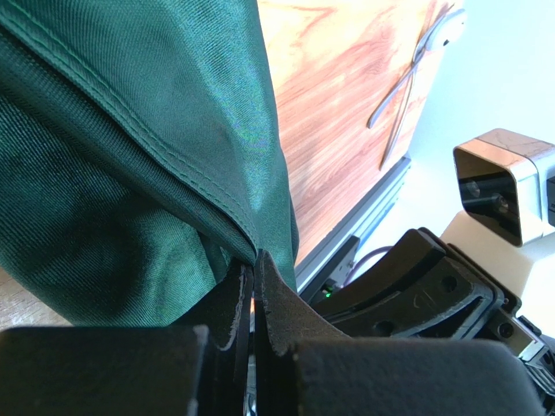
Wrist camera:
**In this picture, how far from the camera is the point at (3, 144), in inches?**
2.9 in.

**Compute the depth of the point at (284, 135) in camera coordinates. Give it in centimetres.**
18.7 cm.

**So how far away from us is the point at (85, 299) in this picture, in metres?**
0.104 m.

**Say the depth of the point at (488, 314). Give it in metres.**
0.158 m.

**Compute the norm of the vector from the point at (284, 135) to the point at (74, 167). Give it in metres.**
0.115 m.

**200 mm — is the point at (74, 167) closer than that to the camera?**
Yes.

